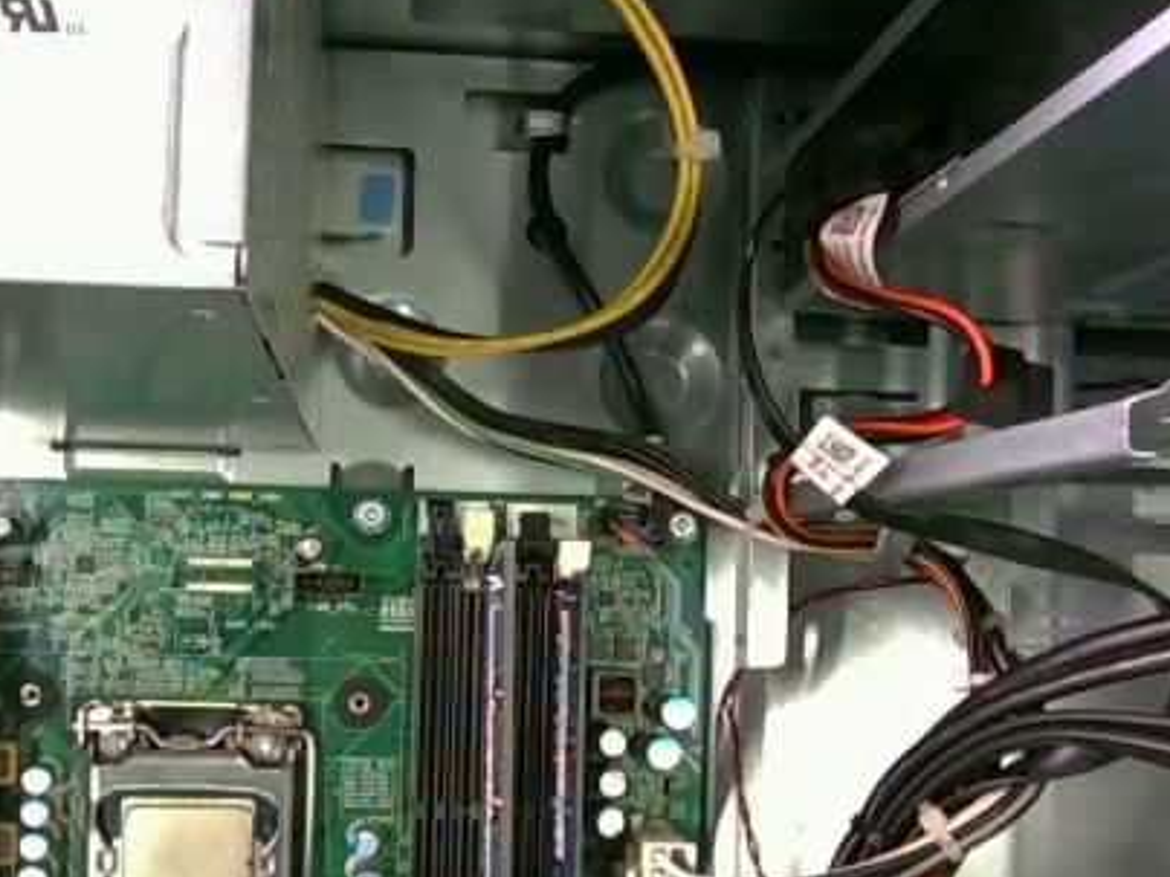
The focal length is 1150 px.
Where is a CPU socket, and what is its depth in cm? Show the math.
Location: (201, 788)
Edge pixels: (91, 858), (299, 858)
Size in the image = 299 - 91 = 208 px
Physical size: about 4.6 cm
Depth = focal length * physical size / size in the image = 1150 * 4.6 / 208 = 25.4 cm
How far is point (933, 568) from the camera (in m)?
0.243
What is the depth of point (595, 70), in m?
0.279
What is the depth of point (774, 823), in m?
0.284
